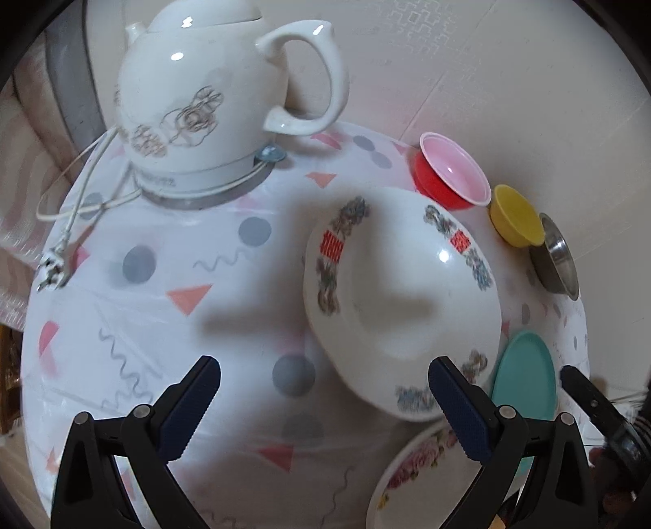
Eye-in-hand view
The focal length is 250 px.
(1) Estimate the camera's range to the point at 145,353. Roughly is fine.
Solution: 138 mm
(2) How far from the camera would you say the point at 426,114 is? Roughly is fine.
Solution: 263 mm
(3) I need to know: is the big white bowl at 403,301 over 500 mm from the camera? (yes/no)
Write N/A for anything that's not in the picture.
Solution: no
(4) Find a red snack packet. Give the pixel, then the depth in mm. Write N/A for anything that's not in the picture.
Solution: N/A
